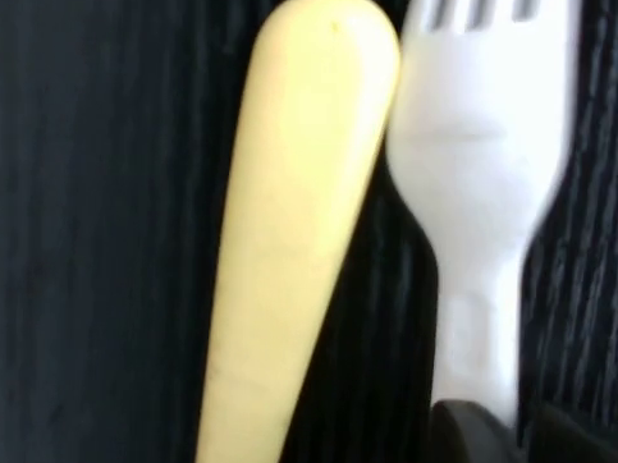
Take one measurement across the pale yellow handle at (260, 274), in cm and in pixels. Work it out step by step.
True size ≈ 1.9 cm
Endpoints: (219, 264), (330, 293)
Size in pixels = sqrt((330 - 219)^2 + (293 - 264)^2) = 115 px
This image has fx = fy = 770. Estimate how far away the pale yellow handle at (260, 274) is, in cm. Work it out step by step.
Distance from the camera = focal length * true size / size in pixels = 770 * 1.9 / 115 = 12.7 cm
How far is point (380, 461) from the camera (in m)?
0.14
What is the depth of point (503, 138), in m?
0.12
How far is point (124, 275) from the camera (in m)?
0.14
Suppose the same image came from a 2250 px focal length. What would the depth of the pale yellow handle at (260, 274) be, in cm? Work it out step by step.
Distance from the camera = focal length * true size / size in pixels = 2250 * 1.9 / 115 = 37.2 cm
